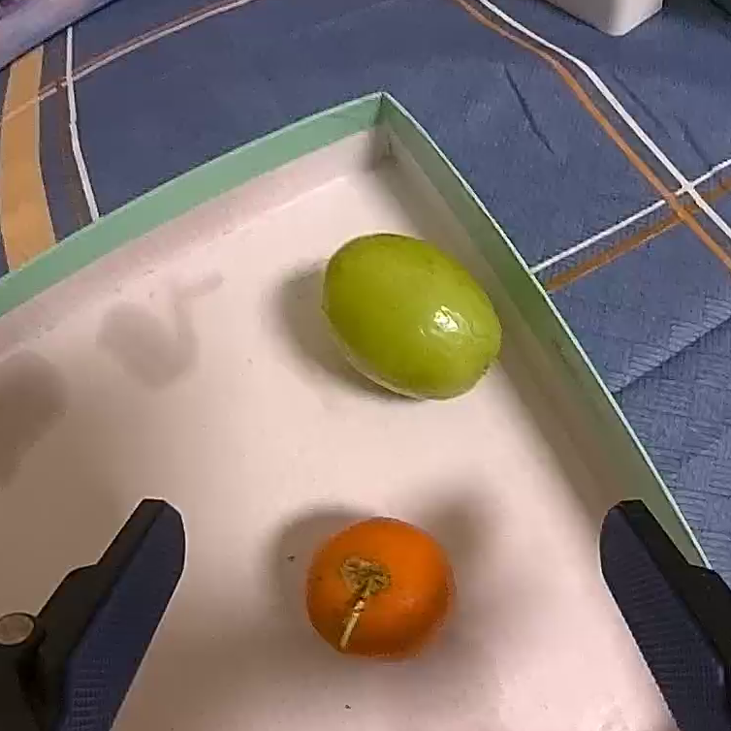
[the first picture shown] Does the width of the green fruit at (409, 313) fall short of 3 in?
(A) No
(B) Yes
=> (B) Yes
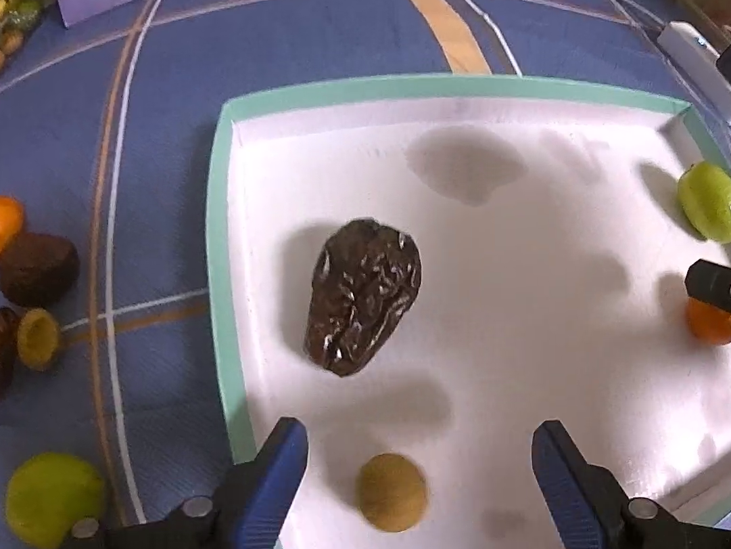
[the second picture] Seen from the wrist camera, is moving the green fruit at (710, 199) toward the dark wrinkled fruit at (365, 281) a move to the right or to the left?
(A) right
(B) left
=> (B) left
